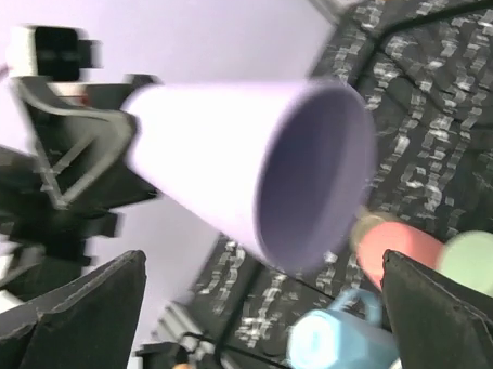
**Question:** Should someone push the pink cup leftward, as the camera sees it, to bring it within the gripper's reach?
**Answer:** yes

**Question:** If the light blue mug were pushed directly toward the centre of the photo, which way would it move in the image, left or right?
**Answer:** left

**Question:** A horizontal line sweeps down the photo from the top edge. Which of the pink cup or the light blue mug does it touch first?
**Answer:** the pink cup

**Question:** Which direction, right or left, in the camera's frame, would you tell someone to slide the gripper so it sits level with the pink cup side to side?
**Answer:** right

